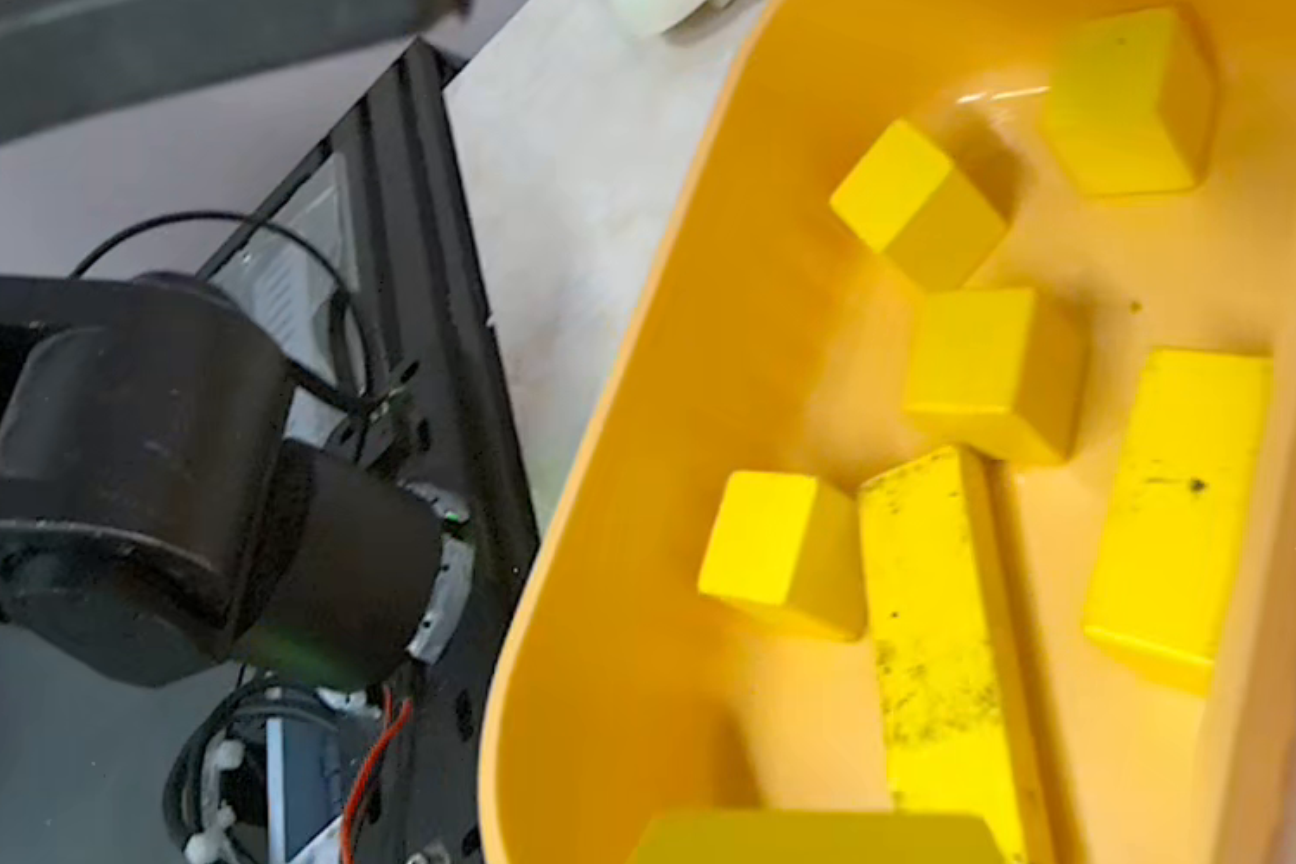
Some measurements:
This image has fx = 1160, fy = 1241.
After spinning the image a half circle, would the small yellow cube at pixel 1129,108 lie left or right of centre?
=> left
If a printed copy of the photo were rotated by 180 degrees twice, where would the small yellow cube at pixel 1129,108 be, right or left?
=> right
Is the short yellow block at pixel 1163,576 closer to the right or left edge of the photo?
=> right
